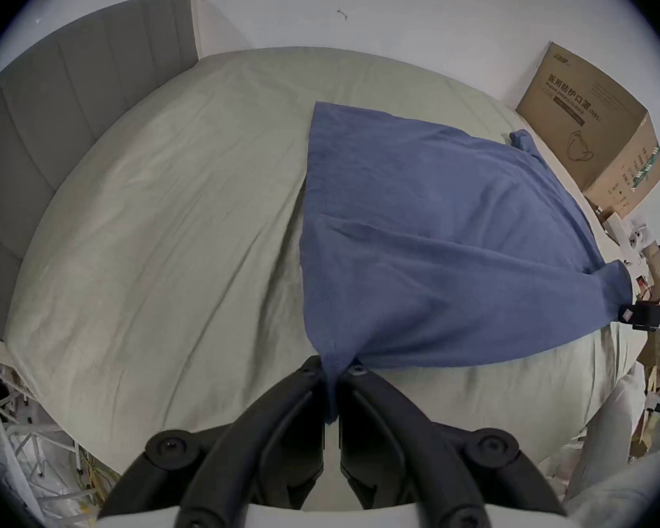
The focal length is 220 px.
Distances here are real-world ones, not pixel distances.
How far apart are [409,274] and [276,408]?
14.8 cm

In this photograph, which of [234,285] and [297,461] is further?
[234,285]

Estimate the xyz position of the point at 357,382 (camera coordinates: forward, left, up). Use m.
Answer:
(0.080, -0.011, -0.047)

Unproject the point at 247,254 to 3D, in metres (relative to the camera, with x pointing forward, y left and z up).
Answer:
(0.178, 0.068, 0.008)

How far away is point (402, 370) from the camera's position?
150mm

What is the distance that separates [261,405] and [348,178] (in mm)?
218

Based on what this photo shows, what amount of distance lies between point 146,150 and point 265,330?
33.5cm

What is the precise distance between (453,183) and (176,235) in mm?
320

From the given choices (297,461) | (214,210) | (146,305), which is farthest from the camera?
(214,210)

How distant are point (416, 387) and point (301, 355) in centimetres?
9.0

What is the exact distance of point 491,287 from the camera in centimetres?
18.4

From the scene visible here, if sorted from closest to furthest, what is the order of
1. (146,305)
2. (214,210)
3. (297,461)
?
(297,461), (146,305), (214,210)

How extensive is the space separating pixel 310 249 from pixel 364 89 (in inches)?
16.23

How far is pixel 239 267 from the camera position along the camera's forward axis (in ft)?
0.564

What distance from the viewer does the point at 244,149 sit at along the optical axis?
24.1cm

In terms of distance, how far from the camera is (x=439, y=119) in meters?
0.352

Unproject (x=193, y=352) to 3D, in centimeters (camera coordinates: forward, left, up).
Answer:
(13.8, 10.1, -6.5)

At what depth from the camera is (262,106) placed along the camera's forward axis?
11.83 inches

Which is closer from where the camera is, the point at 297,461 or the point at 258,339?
the point at 297,461

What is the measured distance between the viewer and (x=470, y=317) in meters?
0.167

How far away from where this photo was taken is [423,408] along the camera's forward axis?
136 mm

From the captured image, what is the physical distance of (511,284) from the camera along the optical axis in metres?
0.188
